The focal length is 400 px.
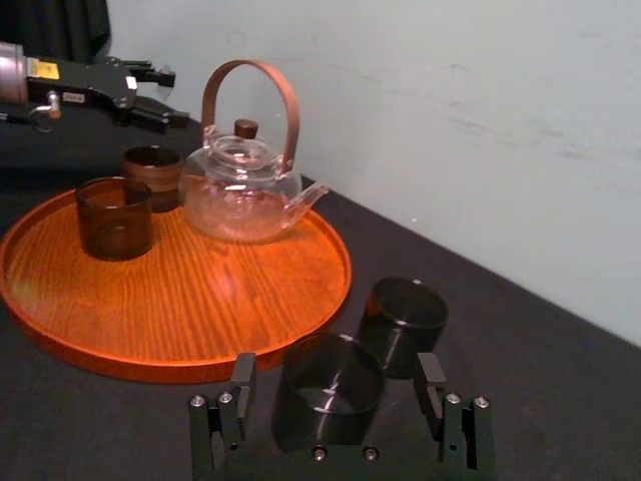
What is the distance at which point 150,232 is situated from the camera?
1.310 ft

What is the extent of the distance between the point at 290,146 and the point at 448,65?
0.234 meters

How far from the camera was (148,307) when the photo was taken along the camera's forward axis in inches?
13.13

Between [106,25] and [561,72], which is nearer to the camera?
[561,72]

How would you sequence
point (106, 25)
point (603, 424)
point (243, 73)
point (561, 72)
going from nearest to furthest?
1. point (603, 424)
2. point (561, 72)
3. point (243, 73)
4. point (106, 25)

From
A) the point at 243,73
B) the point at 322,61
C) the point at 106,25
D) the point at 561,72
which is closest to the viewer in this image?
the point at 561,72

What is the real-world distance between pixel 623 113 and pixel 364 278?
0.311m

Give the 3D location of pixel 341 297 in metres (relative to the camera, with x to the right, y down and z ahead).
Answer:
(0.017, 0.049, 0.380)

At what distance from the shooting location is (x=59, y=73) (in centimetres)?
38.9

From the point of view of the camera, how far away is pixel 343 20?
55.4cm

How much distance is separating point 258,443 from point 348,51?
0.518 metres

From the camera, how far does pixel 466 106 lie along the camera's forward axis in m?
0.486

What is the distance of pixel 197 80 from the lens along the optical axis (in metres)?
0.791

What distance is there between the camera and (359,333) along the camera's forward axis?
34.6 cm

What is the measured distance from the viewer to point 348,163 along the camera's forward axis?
622mm

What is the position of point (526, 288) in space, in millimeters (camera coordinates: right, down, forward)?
(262, 53, 505)

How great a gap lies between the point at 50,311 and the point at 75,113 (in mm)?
559

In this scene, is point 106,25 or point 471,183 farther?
point 106,25

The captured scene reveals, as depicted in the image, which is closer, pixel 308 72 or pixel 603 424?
pixel 603 424

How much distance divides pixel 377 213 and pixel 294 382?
0.355m

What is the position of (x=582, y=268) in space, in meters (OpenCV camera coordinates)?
(0.304, 0.025, 0.459)

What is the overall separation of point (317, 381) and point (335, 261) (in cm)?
17.6

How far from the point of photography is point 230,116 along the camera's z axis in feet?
2.490
